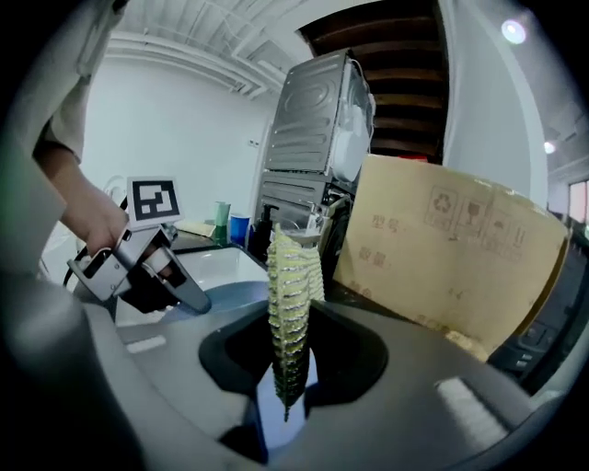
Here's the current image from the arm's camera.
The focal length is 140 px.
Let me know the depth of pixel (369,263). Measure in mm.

Roughly 278mm from the viewpoint.

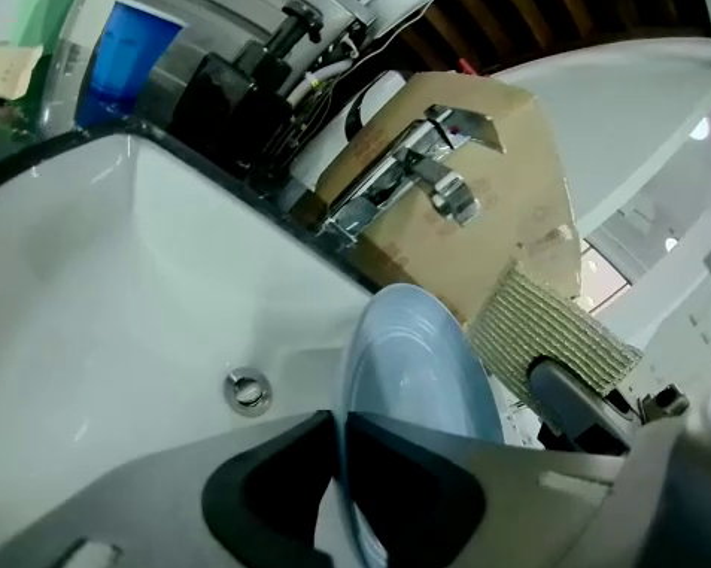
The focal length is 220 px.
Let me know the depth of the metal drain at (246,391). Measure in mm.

Roughly 220mm from the viewpoint.

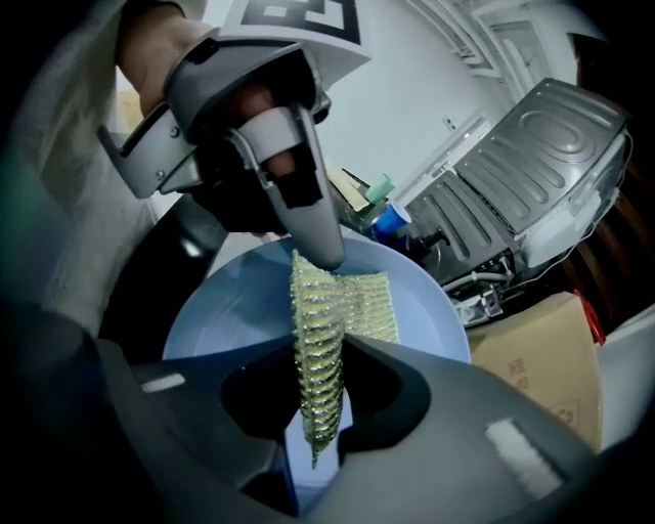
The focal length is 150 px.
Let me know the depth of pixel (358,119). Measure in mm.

Roughly 1470mm from the viewpoint.

